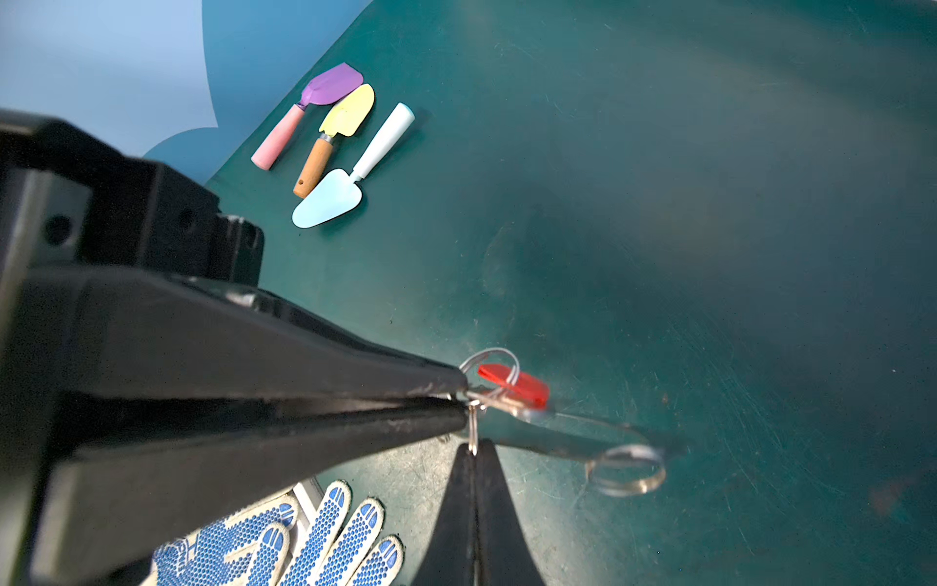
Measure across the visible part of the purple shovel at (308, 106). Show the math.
Physical size ≈ 20.1 cm
Edges: (251, 160), (351, 67)
Size in pixels = √((351 − 251)² + (160 − 67)²) = 137 px
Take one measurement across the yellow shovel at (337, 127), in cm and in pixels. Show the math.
Physical size ≈ 18.4 cm
Edges: (293, 188), (369, 84)
Size in pixels = √((369 − 293)² + (188 − 84)²) = 129 px
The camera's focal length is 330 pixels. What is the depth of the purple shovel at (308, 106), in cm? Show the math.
Distance = focal length × physical size / size in pixels = 330 × 20.1 / 137 = 48.4 cm
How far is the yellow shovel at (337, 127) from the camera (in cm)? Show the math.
Distance = focal length × physical size / size in pixels = 330 × 18.4 / 129 = 47.1 cm
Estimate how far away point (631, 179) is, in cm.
33.8
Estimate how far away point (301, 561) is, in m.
0.309
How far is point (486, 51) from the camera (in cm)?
45.1
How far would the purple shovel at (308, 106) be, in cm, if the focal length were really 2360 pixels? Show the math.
Distance = focal length × physical size / size in pixels = 2360 × 20.1 / 137 = 346.2 cm
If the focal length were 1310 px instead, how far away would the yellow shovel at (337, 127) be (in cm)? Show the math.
Distance = focal length × physical size / size in pixels = 1310 × 18.4 / 129 = 186.9 cm
